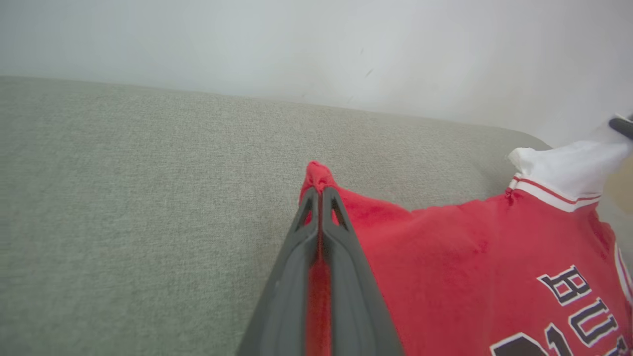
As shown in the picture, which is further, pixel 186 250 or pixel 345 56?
pixel 345 56

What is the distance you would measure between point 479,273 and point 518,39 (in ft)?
1.91

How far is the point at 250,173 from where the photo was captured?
185 mm

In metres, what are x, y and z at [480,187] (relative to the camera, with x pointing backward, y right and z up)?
(-0.267, 0.188, -0.018)

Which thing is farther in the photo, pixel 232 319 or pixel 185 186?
pixel 185 186

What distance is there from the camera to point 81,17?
284 mm

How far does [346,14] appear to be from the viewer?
1.227ft

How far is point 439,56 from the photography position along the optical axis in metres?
0.47

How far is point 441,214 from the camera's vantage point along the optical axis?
7.72 inches

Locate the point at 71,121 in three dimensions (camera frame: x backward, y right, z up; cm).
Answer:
(-17.9, -18.6, 3.8)

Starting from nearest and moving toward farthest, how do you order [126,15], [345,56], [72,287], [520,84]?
[72,287] < [126,15] < [345,56] < [520,84]

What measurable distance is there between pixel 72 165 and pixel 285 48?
32.4 centimetres

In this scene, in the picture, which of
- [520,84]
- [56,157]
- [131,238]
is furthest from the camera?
[520,84]

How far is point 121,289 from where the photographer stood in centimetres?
11.3

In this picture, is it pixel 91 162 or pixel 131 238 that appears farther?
pixel 91 162

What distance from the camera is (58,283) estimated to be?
0.353 feet

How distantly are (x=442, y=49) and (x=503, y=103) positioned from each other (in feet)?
0.97

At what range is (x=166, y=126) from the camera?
0.656ft

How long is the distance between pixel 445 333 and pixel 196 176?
0.612 feet

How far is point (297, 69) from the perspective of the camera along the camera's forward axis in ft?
1.37

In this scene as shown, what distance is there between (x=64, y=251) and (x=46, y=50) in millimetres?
349

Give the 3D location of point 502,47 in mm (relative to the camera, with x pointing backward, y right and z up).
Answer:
(-501, 409, 268)

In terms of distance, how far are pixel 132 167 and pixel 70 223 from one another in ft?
0.16
